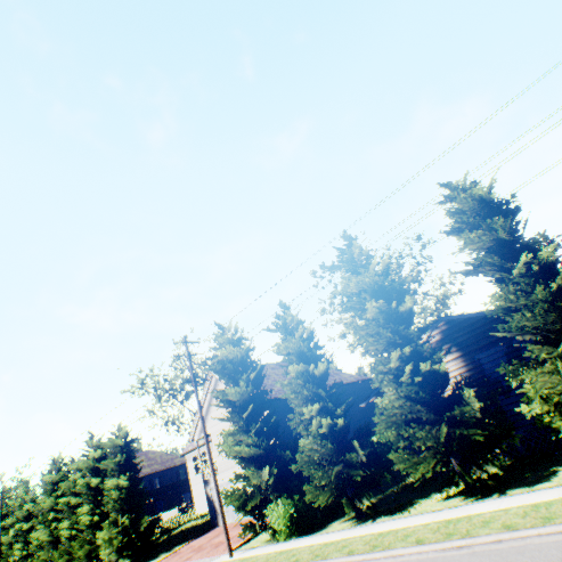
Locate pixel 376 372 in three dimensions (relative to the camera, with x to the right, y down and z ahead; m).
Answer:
(3.94, 3.71, 15.37)

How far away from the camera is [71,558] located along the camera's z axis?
3655 centimetres

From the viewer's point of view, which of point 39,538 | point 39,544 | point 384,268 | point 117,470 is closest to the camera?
point 384,268

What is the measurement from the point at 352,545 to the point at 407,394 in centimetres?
550

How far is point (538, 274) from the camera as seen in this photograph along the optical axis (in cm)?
1268

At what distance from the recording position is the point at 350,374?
129ft

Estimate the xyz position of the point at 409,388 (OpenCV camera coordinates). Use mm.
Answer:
(5155, 4243, 15025)

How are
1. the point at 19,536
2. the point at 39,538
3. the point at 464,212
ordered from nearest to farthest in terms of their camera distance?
1. the point at 464,212
2. the point at 39,538
3. the point at 19,536

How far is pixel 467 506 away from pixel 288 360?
984 cm

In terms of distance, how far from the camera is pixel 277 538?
63.6 feet

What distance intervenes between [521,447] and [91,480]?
35921 millimetres

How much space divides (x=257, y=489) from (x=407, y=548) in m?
10.7

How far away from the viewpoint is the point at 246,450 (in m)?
20.9

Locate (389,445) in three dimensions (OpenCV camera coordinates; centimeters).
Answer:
(771, 1159, 2706)

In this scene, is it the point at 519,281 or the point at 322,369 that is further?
the point at 322,369

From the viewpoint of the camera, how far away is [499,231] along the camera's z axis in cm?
1323

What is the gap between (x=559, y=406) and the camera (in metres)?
12.1

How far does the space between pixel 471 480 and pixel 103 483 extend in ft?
101

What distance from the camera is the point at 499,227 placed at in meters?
13.4

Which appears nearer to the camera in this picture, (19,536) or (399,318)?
(399,318)

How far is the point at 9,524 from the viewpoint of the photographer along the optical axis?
52.0 m

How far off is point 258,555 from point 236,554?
286 centimetres

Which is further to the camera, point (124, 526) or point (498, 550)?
point (124, 526)
